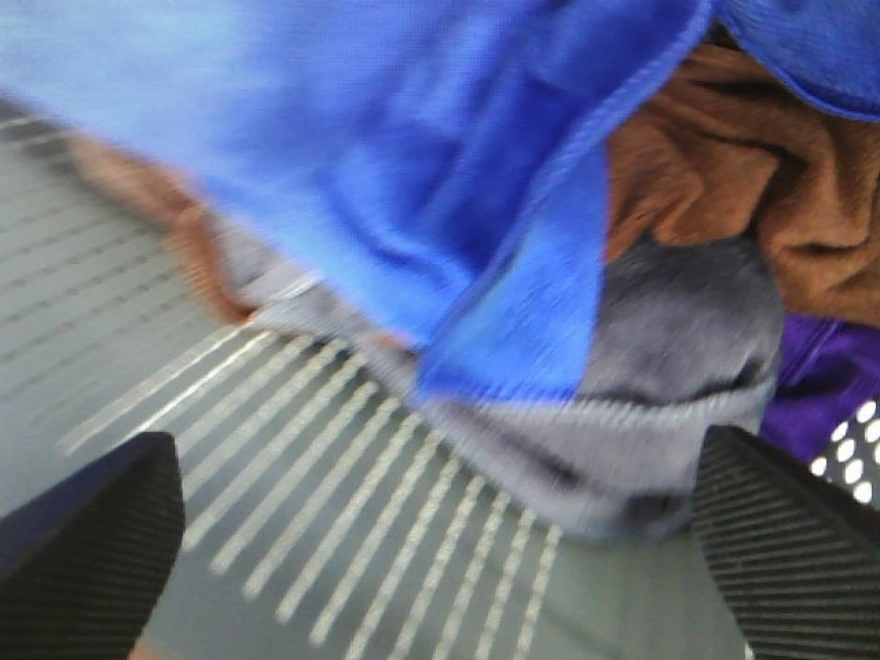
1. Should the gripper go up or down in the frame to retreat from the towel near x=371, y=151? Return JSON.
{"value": "down"}
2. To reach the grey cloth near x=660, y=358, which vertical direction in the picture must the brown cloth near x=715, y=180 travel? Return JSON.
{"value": "down"}
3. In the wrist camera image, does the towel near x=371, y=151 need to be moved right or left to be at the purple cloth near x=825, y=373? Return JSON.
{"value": "right"}
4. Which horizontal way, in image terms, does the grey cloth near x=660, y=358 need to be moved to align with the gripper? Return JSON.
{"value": "left"}
